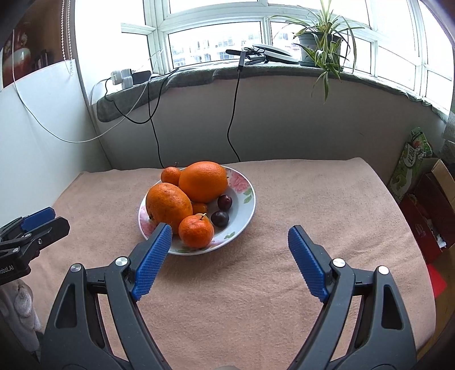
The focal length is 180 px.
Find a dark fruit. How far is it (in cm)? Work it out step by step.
Pixel: (220, 219)
Endpoints: (211, 216), (228, 221)
Span in pixels = √((228 - 211)² + (221 - 216)²) = 18 px
Real span ≈ 2.4 cm
Distance from the camera = focal length · real span / span in pixels = 180 · 2.4 / 18 = 24.0 cm
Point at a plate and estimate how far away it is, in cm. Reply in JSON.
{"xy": [241, 190], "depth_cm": 26.9}
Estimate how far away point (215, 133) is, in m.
0.468
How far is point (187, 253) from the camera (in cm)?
18.3
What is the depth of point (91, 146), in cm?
47.7
